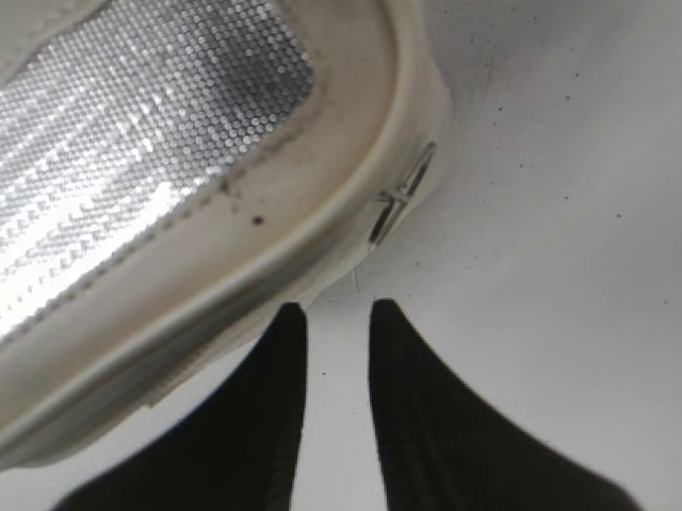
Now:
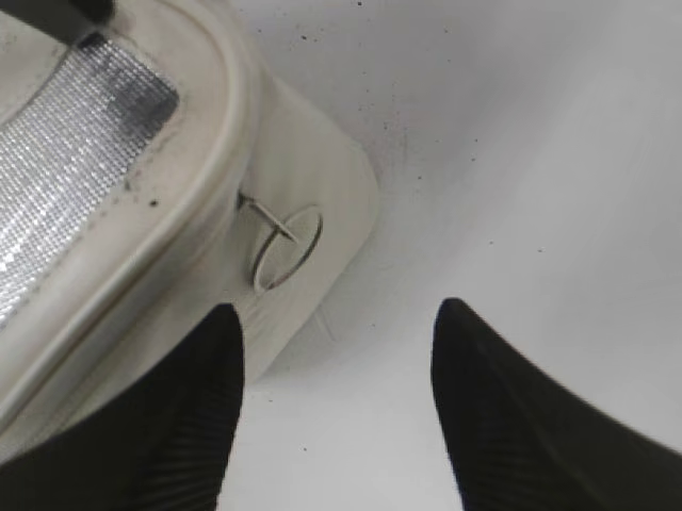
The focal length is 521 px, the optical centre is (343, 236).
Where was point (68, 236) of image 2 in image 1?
[134, 228]
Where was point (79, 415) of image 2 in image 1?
[116, 412]
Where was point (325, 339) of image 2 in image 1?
[360, 292]
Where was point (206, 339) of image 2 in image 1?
on the gripper
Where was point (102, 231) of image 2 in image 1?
[183, 237]
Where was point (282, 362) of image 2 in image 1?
[310, 304]
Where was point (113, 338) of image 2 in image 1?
[173, 356]
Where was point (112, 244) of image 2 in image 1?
[194, 258]
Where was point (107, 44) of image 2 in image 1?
out of view
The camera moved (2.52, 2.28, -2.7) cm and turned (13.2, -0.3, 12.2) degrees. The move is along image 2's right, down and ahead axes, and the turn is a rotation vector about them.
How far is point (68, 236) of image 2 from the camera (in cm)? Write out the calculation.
Same point in image 1: (134, 228)
Lens distortion: small
Without the rotation = (134, 228) rotated by (-13.2, 0.3, -12.2) degrees = (146, 395)
Shift in y = 395 - 236 = 159 px
Pixels from centre = 395 - 236 = 159 px
Depth = (focal length * move down - pixels from centre * move ahead) / shift = (521 * 2.28 - 159 * (-2.7)) / 159 = (1187.88 - (-429.3)) / 159 = 1617.18 / 159 = 10.2 cm
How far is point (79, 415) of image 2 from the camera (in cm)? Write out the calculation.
Same point in image 1: (116, 412)
Lens distortion: small
Without the rotation = (116, 412) rotated by (-13.2, 0.3, -12.2) degrees = (152, 611)
Shift in y = 611 - 415 = 196 px
Pixels from centre = 611 - 236 = 375 px
Depth = (focal length * move down - pixels from centre * move ahead) / shift = (521 * 2.28 - 375 * (-2.7)) / 196 = (1187.88 - (-1012.5)) / 196 = 2200.38 / 196 = 11.2 cm
